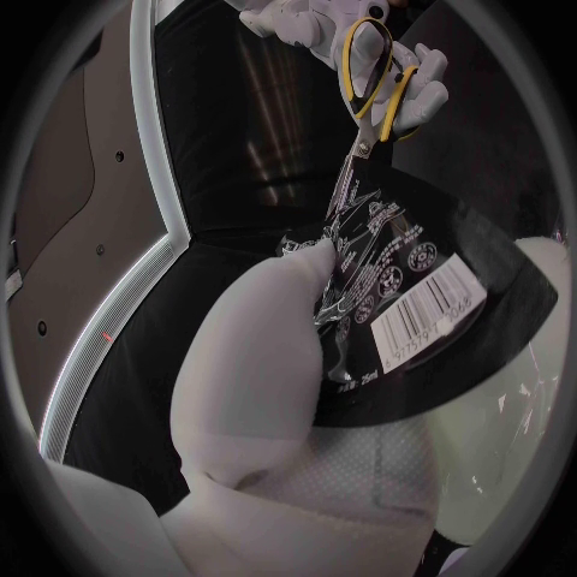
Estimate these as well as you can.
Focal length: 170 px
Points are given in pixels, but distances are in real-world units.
Query: How far off is the point at <168, 134> from the point at <250, 183>?
Result: 0.811 metres
Query: Work out how far the point at <220, 225> is from the camera's viewpoint.
Result: 1.299 metres
Query: Tell me the distance from the camera to the point at <161, 380>.
Result: 0.616 metres
Query: Next, the distance between the point at <161, 380> and the point at <166, 333>.
Result: 0.259 metres
